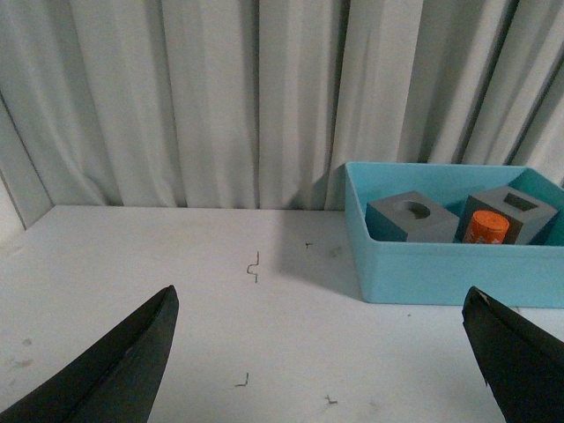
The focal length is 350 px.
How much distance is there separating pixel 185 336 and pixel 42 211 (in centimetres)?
41.7

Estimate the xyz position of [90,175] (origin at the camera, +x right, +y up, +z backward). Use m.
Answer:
(-0.344, 0.073, -0.629)

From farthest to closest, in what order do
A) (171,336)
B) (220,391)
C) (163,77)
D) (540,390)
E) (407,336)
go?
(163,77) > (407,336) > (220,391) > (171,336) > (540,390)

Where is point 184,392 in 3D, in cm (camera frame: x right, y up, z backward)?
(-9.8, -17.7, -35.2)

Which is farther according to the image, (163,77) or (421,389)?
(163,77)

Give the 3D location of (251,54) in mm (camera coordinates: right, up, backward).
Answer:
(-44, 235, -506)

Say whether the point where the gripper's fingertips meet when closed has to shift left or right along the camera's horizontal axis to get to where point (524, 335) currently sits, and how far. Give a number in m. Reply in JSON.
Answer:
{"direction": "right", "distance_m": 0.045}

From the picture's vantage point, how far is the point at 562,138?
573 millimetres

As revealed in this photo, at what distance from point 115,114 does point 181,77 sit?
0.409ft

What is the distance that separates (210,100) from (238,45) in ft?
0.293

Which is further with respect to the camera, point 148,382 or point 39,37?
point 39,37

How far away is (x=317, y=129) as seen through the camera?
0.560 meters

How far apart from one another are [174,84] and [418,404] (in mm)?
512

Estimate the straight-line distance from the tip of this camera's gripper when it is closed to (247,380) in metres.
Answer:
0.306

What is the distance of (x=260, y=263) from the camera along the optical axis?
0.525 m

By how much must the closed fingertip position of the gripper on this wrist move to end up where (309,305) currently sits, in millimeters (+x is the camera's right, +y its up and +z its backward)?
(27, -93, -353)

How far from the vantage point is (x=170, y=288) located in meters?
0.100

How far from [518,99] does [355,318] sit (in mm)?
421

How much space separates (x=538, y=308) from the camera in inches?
17.87

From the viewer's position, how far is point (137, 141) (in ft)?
1.872

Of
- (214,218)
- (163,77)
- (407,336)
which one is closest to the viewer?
(407,336)

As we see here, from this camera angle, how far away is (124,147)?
0.576 meters

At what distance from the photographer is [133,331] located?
0.078 meters

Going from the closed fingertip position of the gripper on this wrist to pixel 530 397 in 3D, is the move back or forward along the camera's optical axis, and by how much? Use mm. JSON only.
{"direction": "back", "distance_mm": 25}

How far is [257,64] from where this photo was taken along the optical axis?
0.516 m

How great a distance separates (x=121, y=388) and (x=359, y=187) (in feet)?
1.869

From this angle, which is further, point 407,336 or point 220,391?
point 407,336
